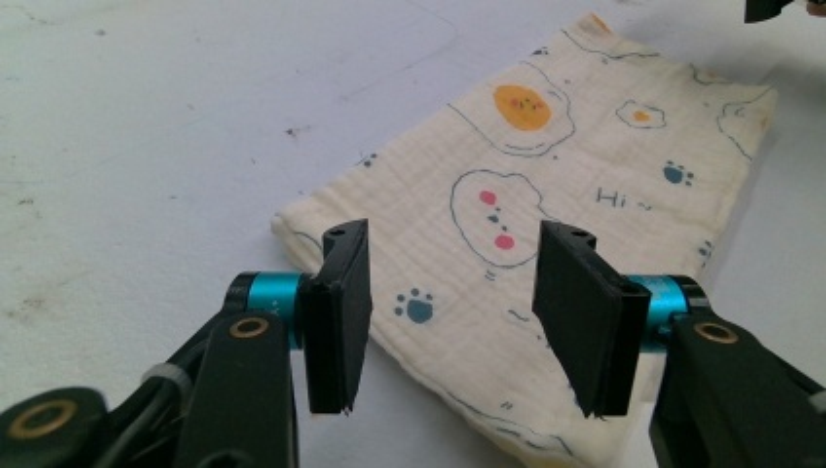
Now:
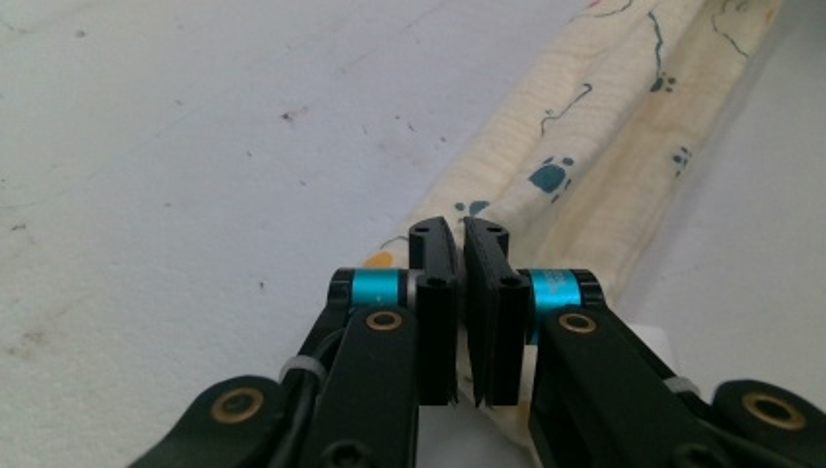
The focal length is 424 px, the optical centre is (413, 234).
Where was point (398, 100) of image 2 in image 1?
[393, 130]
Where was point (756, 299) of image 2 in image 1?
hidden
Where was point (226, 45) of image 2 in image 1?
[240, 62]
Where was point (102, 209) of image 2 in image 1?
[109, 194]
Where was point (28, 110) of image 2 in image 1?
[43, 95]
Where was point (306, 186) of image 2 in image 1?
[304, 195]
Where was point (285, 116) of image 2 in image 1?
[289, 131]
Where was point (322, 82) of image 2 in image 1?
[326, 106]
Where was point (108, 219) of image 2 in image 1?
[114, 204]
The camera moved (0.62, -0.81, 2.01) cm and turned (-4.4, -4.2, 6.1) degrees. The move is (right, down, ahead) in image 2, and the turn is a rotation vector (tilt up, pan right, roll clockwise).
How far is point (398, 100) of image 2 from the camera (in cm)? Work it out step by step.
Match in image 1: (393, 130)
Lens distortion: small
Corrected for the turn = (393, 130) rotated by (4.4, 4.2, -6.1) degrees = (411, 96)
Parallax in x = 411 − 398 = 13 px
Pixels from centre = 411 − 413 = -2 px
Depth = (focal length × move right − pixels from centre × move ahead) / parallax = (424 × 0.62 − (-2) × 2.01) / 13 = (262.88 − (-4.02)) / 13 = 266.9 / 13 = 20.5 cm
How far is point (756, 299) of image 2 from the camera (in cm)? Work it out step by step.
Match in image 1: hidden, so can't triangulate
Depth by eye ≈ 14.3 cm
